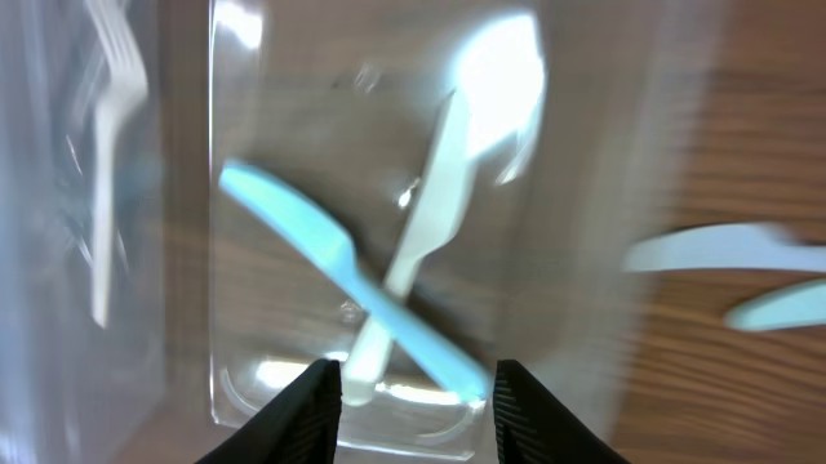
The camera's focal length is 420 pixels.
### Which way and how far, horizontally and vertically, to line the fingers up with the white plastic fork at (124, 94) in inches? Reply in plain English.
Pointing the fingers straight at the white plastic fork at (124, 94) calls for a shift of 5.5in to the left and 1.9in up.

### Would the hand remain short of the white plastic fork at (124, 94) following a 10in forward move along its axis?
No

